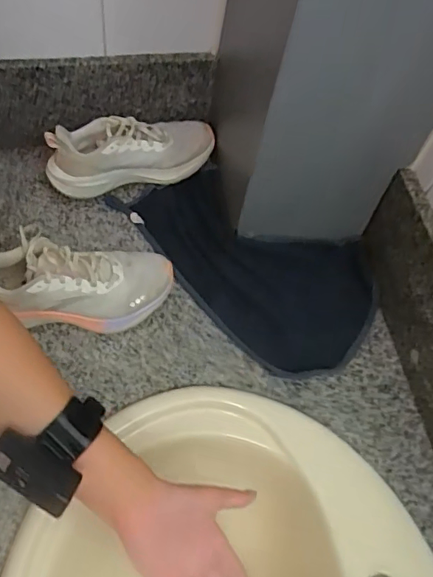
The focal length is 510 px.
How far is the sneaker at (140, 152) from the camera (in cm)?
75.3
